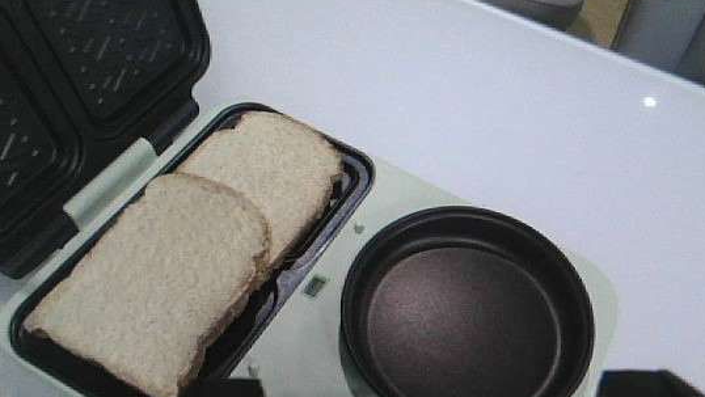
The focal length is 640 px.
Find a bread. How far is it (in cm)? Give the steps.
Pixel: (140, 307)
Opposite edges: (98, 363), (224, 187)
Size in pixels = sqrt((224 - 98)^2 + (363 - 187)^2) = 216 px
Actual size: about 13.0 cm
Distance from the camera = focal length * actual size / size in pixels = 640 * 13.0 / 216 = 38.5 cm
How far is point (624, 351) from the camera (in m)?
0.497
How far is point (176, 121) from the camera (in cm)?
48.3
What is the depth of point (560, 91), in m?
0.651
